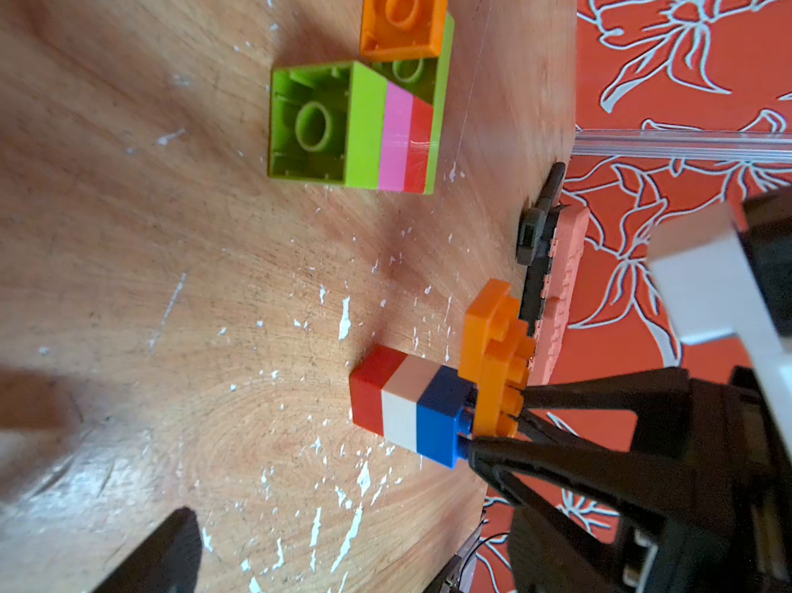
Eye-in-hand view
if the hand moves 3.2 centimeters straight ahead, does it still fall short of the green brick at (328, 100) yep
How much should the hand move in the plane normal to the approach direction to point right at the green brick at (328, 100), in centimeters? left by 0.7 centimeters / up by 8.5 centimeters
